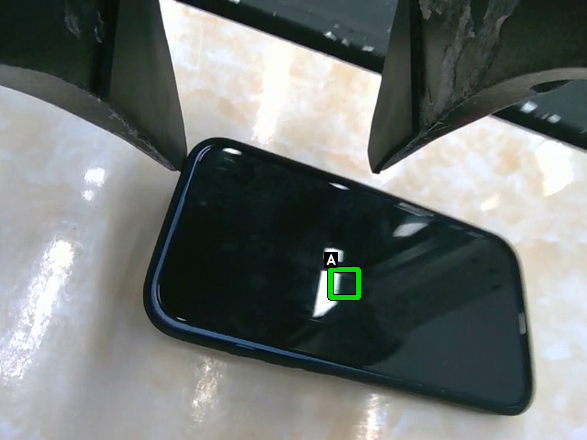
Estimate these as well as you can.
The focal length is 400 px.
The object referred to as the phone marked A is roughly 15.3 cm long.
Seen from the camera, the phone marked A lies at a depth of 14.8 cm.
